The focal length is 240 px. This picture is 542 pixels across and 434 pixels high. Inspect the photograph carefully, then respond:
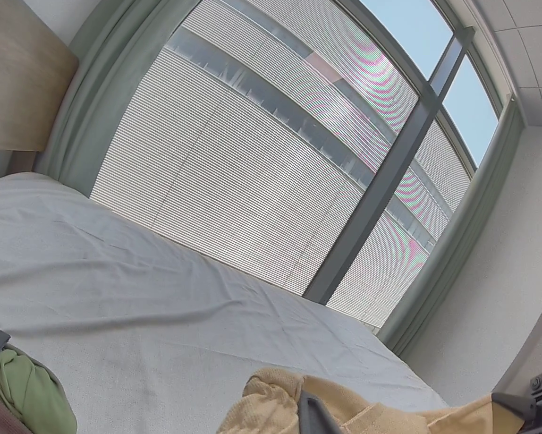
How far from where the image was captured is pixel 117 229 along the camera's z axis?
78.2 cm

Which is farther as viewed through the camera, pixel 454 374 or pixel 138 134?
pixel 454 374

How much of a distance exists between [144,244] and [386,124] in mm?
1561

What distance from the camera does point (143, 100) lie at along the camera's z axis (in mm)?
1009

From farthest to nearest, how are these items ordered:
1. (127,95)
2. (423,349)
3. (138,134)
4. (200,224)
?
(423,349) > (200,224) > (138,134) > (127,95)

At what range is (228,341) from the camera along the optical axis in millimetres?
510

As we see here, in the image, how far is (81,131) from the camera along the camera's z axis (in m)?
0.818

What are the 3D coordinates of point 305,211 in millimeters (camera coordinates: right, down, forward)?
(199, -33, 1414)

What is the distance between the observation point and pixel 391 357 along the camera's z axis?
1048 millimetres

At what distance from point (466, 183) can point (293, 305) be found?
6.456 ft

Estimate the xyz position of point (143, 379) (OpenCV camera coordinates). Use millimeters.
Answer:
(-196, 231, 288)

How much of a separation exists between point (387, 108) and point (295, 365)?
1.611 meters

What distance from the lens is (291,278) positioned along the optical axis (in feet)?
4.811

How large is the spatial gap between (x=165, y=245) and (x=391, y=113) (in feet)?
5.140

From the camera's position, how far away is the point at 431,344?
155.3 cm

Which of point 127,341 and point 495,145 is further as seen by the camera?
point 495,145

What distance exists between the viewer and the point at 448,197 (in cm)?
176.5

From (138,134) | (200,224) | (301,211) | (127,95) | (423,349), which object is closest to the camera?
(127,95)

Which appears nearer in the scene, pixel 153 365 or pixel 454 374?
pixel 153 365

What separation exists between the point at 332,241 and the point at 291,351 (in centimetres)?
98.6

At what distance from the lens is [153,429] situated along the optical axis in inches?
8.54

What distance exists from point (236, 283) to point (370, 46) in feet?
5.282

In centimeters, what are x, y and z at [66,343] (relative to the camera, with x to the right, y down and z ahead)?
(-30.3, 16.5, 26.2)
